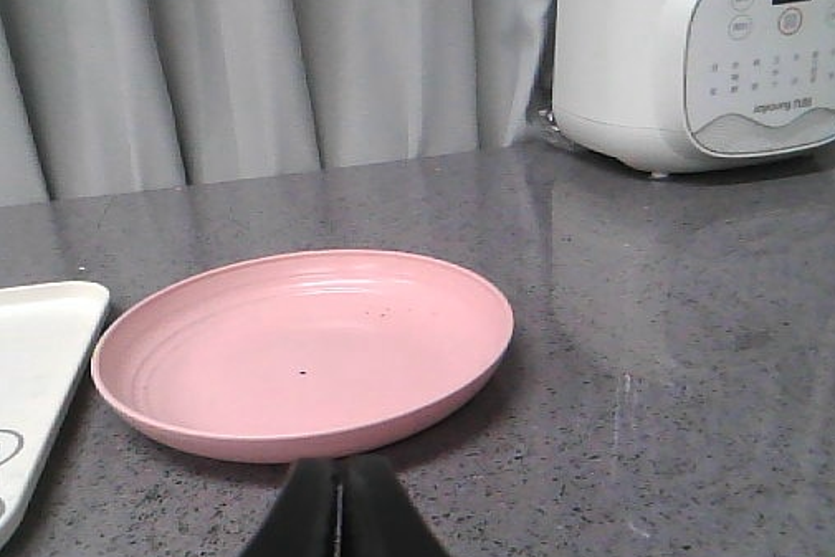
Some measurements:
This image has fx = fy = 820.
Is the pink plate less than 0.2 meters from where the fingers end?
Nope
